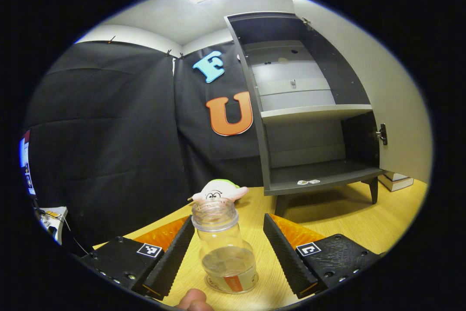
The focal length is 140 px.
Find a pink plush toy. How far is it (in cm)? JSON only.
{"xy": [220, 188], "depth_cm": 51.2}
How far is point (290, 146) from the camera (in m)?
0.507
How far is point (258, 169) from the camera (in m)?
0.756
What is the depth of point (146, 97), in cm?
69.4
